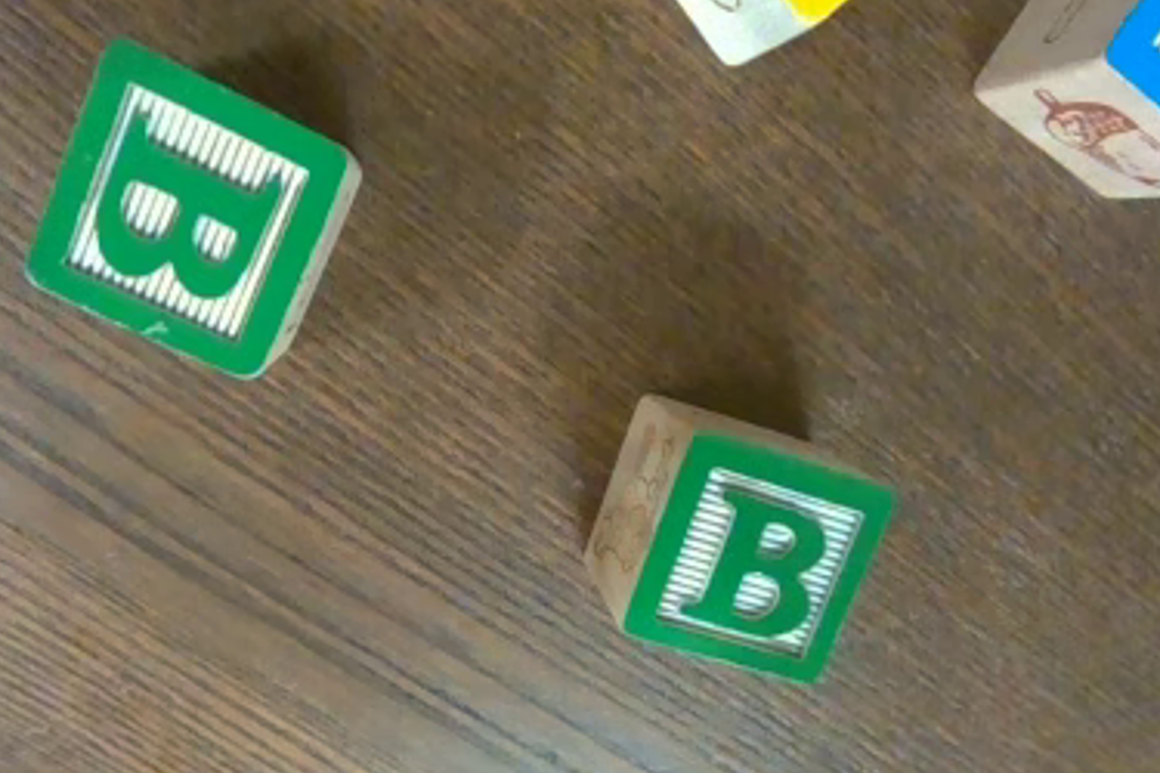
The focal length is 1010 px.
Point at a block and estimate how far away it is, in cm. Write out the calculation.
Location: (202, 196)
Opposite edges: (67, 158), (321, 273)
Size in pixels = √((321 − 67)² + (273 − 158)²) = 279 px
Actual size ≈ 3.1 cm
Depth = focal length × actual size ÷ size in pixels = 1010 × 3.1 ÷ 279 = 11.2 cm
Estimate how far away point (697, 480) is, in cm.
13.1
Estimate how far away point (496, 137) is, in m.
0.146
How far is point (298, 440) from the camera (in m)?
0.156
